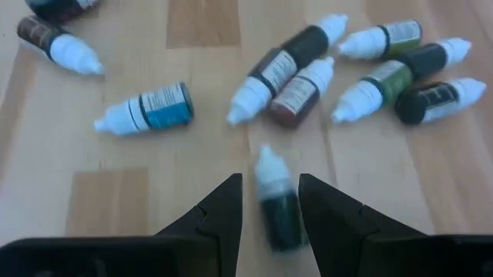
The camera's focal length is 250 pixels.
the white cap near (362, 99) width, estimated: 1.6 cm
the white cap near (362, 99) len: 2.8 cm
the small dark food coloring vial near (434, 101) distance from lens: 12.7 cm
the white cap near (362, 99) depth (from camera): 12.8 cm
